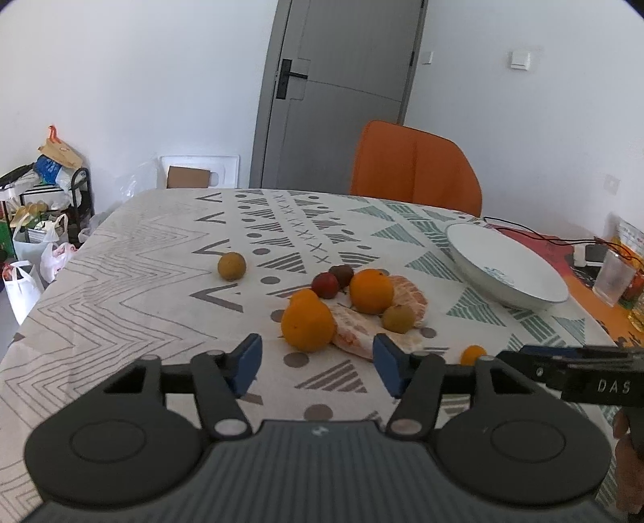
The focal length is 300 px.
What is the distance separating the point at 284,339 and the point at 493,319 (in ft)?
0.743

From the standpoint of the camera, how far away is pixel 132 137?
4.244ft

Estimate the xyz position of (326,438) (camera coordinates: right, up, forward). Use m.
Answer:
(0.001, -0.036, 0.057)

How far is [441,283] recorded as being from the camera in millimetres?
331

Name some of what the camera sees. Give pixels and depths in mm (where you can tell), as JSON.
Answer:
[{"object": "orange chair", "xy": [415, 165], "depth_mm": 847}, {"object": "patterned cloth", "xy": [141, 282], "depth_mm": 239}, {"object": "glass", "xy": [614, 278]}, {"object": "dark red fruit", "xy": [325, 285], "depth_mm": 268}, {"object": "brown-green fruit", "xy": [397, 318], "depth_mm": 239}, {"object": "lone brown fruit", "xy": [232, 266], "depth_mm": 263}]

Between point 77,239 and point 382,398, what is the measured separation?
175.3 centimetres

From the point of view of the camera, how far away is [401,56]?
1.434m

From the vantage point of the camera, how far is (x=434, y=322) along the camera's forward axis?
0.266 meters

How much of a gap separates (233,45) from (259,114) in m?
0.435

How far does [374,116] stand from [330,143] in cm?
32.3

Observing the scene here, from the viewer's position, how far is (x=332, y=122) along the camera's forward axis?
1575mm

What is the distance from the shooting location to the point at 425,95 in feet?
4.727

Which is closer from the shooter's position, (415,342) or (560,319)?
(415,342)

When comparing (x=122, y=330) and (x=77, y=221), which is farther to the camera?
(x=77, y=221)

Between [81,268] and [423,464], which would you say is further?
[81,268]

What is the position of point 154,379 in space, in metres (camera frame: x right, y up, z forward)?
(-0.050, -0.033, 0.076)

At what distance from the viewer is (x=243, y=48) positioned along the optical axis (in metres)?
1.223

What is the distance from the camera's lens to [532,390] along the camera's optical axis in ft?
0.222
